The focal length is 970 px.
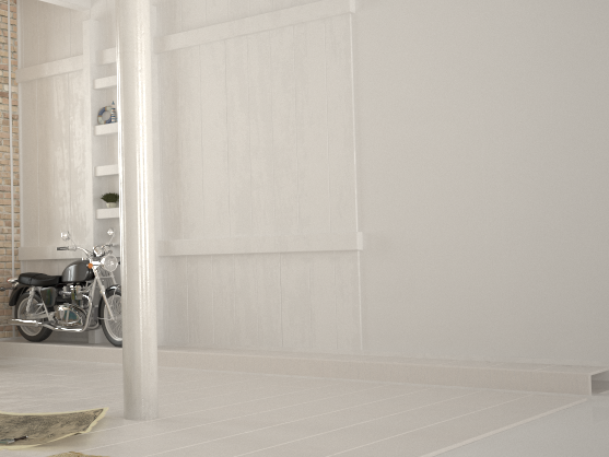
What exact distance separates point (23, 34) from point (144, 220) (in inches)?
249

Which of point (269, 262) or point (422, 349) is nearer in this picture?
point (422, 349)

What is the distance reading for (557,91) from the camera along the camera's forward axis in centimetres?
855

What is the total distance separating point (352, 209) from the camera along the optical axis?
9.45m

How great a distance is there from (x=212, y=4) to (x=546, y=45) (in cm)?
348

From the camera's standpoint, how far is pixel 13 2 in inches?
465

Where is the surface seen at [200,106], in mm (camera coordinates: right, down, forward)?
(-1095, -1300, 10385)

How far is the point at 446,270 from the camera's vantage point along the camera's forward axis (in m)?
9.00

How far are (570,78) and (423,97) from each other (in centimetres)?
124

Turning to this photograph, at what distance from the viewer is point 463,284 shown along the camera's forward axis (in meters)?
8.92

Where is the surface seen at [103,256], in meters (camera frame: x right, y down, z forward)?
(-2.16, 0.30, 10.42)

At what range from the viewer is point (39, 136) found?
11.6m

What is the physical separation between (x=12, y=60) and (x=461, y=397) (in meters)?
7.08

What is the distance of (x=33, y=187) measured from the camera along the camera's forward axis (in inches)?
460

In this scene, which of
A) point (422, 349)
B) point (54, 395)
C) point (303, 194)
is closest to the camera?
point (54, 395)

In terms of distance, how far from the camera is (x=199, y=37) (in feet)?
33.9

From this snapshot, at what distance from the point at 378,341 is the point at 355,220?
1143mm

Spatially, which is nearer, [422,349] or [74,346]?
[422,349]

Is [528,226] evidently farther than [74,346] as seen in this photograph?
No

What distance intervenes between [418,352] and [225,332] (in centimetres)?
208

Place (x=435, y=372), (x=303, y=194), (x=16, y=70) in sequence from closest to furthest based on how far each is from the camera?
(x=435, y=372), (x=303, y=194), (x=16, y=70)

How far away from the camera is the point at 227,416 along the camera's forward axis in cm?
668

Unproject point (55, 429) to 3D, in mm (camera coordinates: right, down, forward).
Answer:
(-1539, 1260, 5934)
